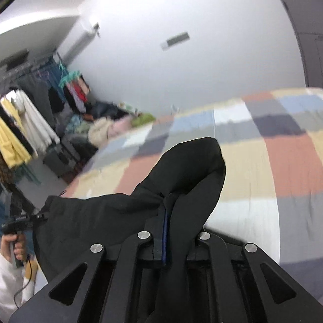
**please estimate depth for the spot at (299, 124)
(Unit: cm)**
38.5

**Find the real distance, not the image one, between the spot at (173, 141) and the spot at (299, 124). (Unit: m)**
0.572

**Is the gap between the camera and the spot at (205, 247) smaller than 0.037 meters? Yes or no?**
no

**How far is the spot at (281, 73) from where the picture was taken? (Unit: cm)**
109.5

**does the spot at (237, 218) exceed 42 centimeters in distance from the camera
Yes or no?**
no

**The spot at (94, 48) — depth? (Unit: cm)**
149.1

